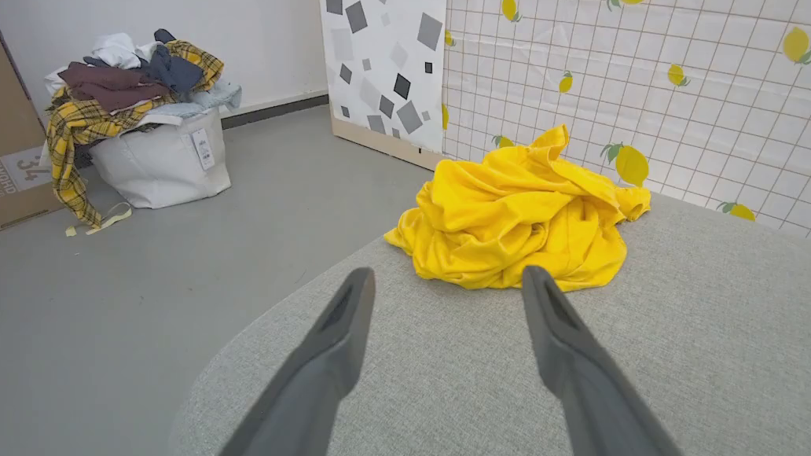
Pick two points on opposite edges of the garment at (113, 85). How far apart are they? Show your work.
Actual size ≈ 10.5 cm
Edges: (110, 112), (116, 68)
Apparent size = √((116 − 110)² + (112 − 68)²) = 44 px
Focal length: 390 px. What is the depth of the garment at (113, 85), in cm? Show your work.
Depth = focal length × actual size ÷ apparent size = 390 × 10.5 ÷ 44 = 93.1 cm
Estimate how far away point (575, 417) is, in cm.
7.8
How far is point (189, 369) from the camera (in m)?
0.697
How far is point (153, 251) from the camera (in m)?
0.983
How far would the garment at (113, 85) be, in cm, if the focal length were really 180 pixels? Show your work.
Depth = focal length × actual size ÷ apparent size = 180 × 10.5 ÷ 44 = 43.0 cm
